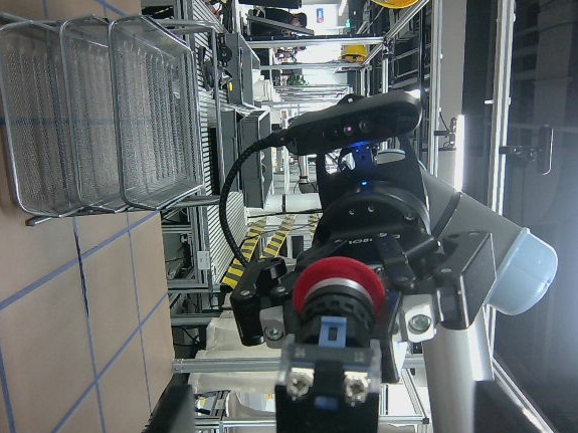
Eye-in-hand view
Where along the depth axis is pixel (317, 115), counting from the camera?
303 millimeters
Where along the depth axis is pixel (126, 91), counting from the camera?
658 millimeters
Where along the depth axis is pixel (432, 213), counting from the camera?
397 millimeters
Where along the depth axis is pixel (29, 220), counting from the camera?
686 millimeters
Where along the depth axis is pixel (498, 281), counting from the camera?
403 millimeters
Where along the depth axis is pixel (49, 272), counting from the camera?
739 millimeters
